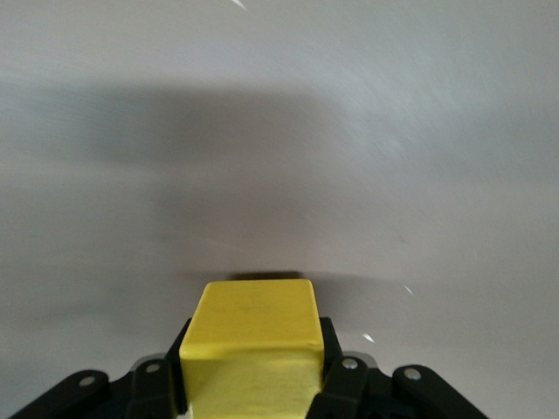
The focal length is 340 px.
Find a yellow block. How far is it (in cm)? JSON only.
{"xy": [251, 351], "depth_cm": 11.2}
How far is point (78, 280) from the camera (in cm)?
16.5
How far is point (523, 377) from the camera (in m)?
0.18
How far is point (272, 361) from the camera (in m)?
0.11
